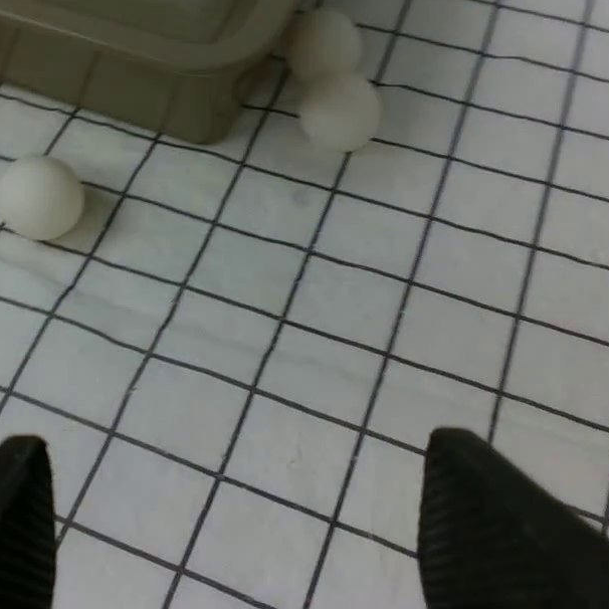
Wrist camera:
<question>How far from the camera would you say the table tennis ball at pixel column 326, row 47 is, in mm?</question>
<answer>492</answer>
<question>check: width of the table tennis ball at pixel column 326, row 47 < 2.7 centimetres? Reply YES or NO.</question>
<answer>NO.</answer>
